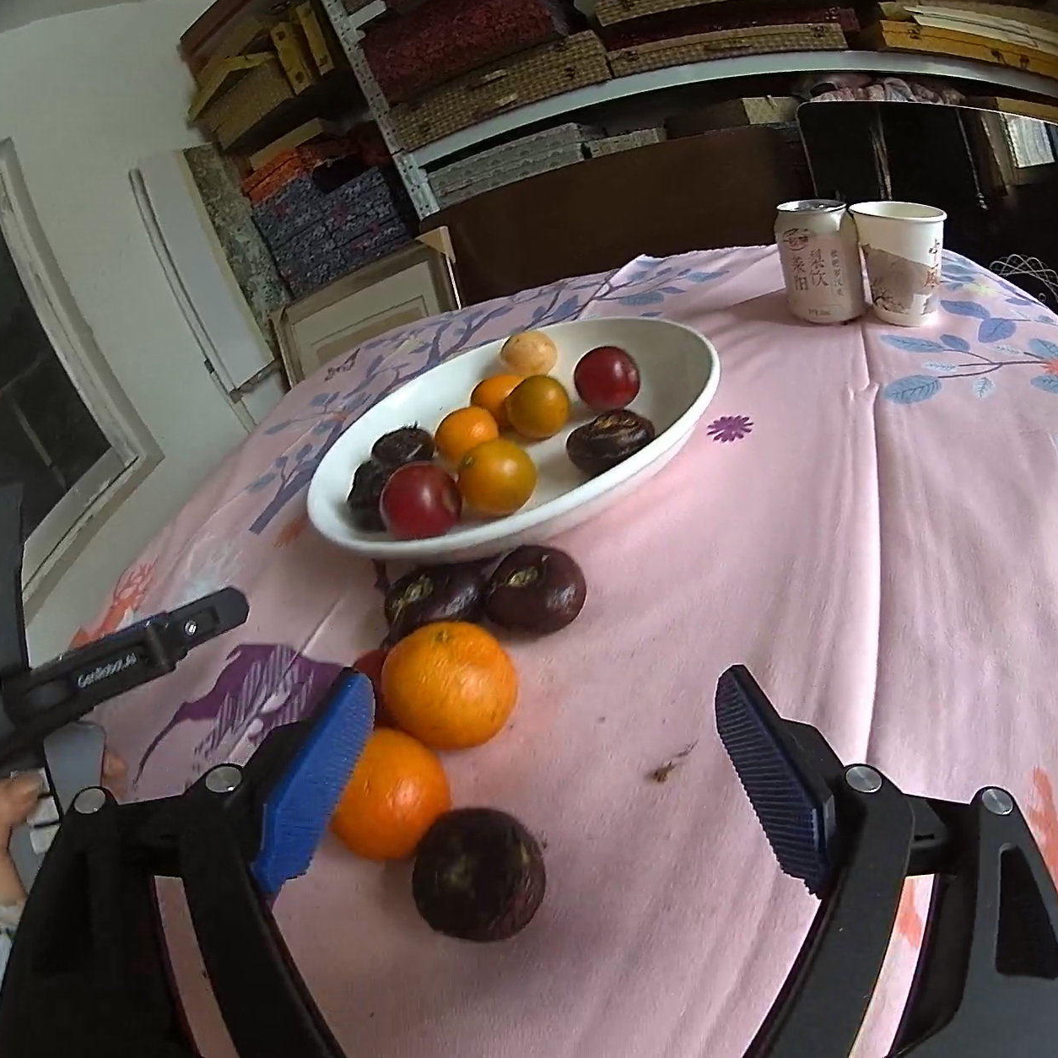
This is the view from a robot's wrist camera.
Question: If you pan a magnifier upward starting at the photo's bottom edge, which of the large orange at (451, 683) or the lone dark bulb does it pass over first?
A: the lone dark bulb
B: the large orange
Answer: A

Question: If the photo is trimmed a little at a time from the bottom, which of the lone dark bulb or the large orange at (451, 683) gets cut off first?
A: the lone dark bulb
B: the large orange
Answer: A

